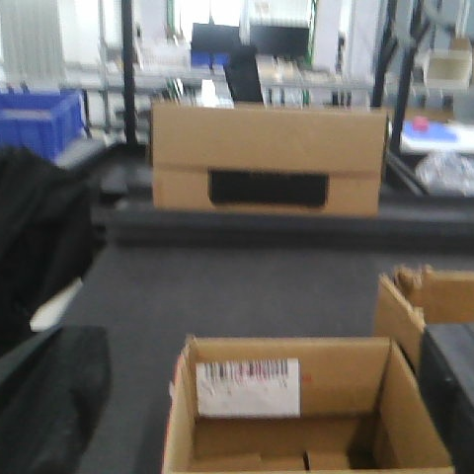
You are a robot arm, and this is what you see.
Q: From where the camera stands, is the brown cardboard box at x=253, y=145 or the barcode label at x=255, y=389 closer?
A: The barcode label.
Q: teleop here, will the brown cardboard box at x=253, y=145 fit between the pads at 12cm open? Write 1 for yes and 0 for no.
A: 0
Q: From the image, estimate how long the barcode label at x=255, y=389 really is.
A: About 9.6cm.
Q: Give me the longest visible dimension of the brown cardboard box at x=253, y=145.
A: About 44.4cm.
